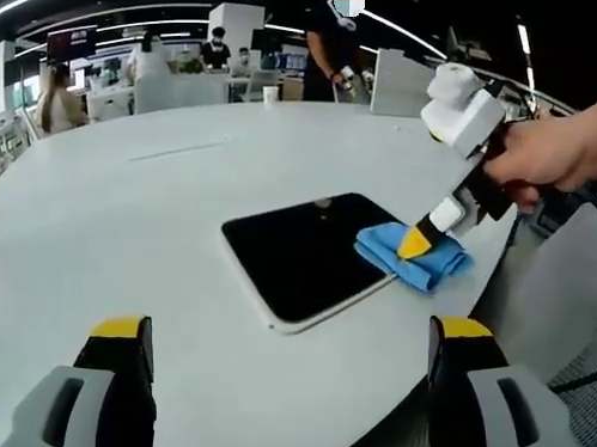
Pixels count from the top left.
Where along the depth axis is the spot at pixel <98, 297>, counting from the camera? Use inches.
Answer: 7.3 inches
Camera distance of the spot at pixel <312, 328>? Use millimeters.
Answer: 203 millimeters
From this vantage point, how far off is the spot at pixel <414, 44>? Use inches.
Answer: 153.5 inches
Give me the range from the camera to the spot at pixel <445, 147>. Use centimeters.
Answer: 89.6 centimeters
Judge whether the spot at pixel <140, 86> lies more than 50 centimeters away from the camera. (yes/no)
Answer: yes
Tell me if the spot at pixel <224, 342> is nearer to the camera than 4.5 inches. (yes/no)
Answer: no
